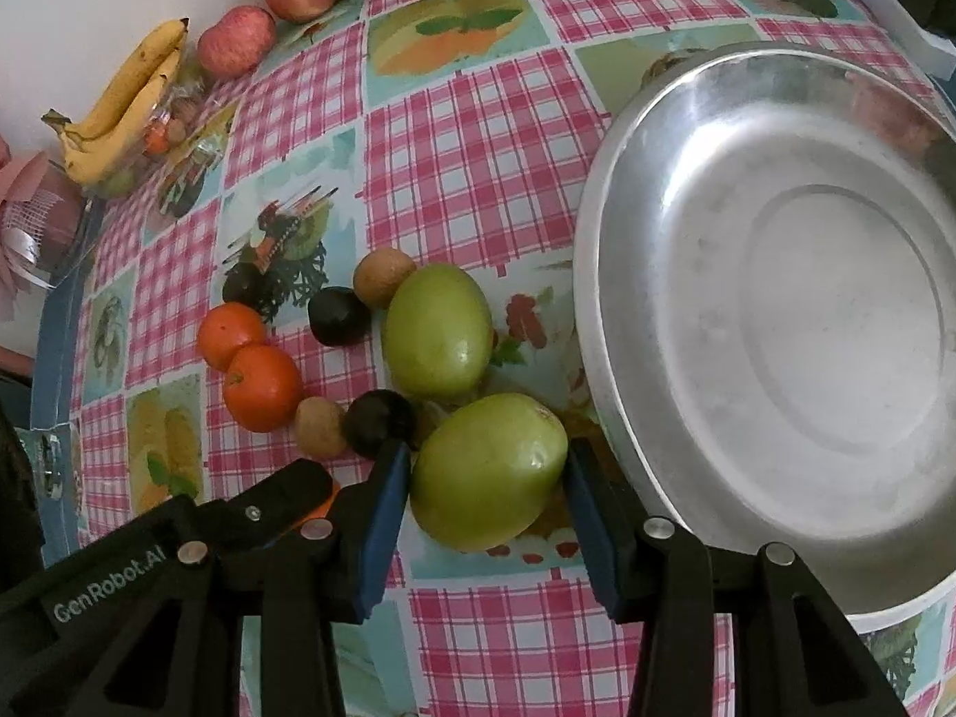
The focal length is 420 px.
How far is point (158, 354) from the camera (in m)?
0.233
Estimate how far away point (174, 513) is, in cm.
7.1
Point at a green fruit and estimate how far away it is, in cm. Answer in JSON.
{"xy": [485, 471], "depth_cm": 10.5}
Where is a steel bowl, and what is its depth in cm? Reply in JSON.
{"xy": [807, 313], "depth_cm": 12.6}
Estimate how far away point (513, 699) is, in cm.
12.1
